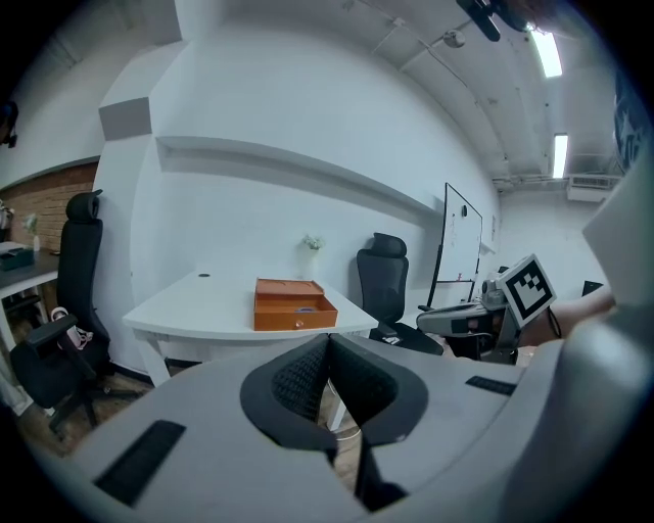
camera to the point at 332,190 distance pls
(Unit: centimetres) 119.0 centimetres
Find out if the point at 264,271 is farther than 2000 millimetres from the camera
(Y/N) N
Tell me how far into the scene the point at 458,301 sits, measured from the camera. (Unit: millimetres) 2464 millimetres
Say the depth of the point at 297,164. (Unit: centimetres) 104.0 centimetres
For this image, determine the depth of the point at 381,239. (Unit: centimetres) 135.9 centimetres
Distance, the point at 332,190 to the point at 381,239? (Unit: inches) 24.1 inches
